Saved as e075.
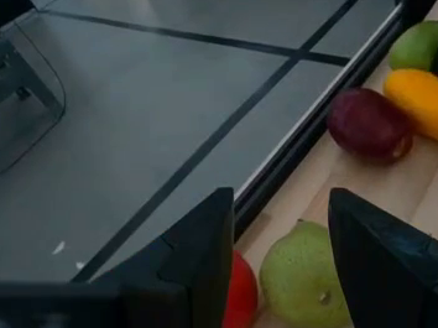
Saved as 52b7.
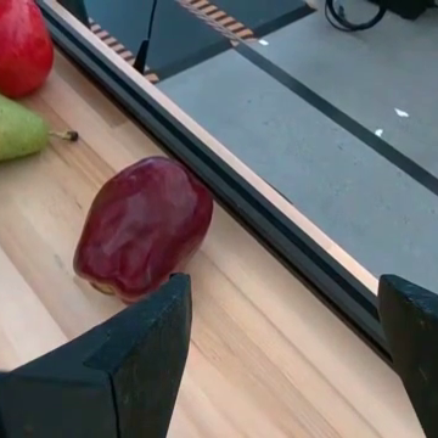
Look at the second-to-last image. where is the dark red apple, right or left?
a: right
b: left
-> a
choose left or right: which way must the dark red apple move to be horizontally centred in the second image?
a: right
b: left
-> a
